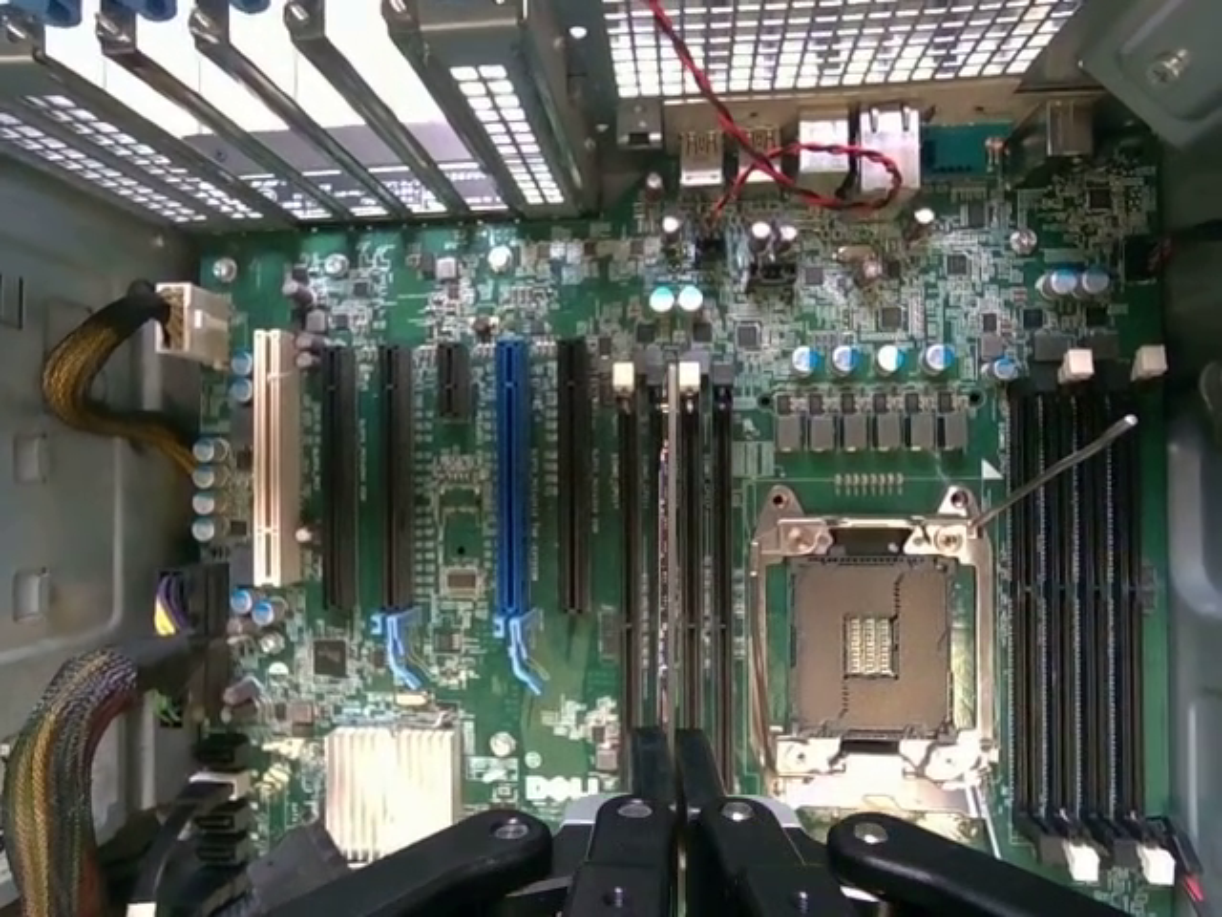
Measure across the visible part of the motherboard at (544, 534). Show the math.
Real size: about 32.1 cm
Endpoints: (199, 540), (1165, 526)
Apparent size = sqrt((1165 - 199)^2 + (540 - 526)^2) = 966 px
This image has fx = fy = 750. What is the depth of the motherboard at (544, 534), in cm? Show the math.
Distance from the camera = focal length * real size / apparent size = 750 * 32.1 / 966 = 24.9 cm
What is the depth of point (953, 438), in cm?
23.6
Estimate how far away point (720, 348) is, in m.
0.250
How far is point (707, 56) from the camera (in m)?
0.195
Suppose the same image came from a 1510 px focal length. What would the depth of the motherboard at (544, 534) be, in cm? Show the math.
Distance from the camera = focal length * real size / apparent size = 1510 * 32.1 / 966 = 50.2 cm
